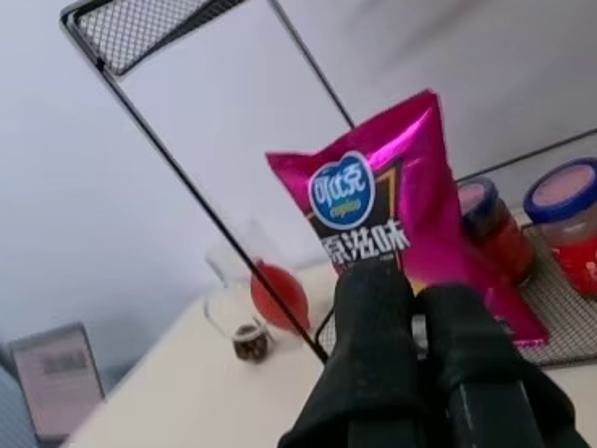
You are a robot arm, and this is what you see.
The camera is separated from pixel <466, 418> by 6.2 cm.
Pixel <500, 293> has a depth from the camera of 41.7 cm.
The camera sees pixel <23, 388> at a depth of 130.0 cm.
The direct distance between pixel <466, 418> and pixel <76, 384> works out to 118.3 cm.
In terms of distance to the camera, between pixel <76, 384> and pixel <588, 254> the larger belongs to pixel <76, 384>.
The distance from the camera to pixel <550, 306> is 44.8 cm.
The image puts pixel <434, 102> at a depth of 39.2 cm.
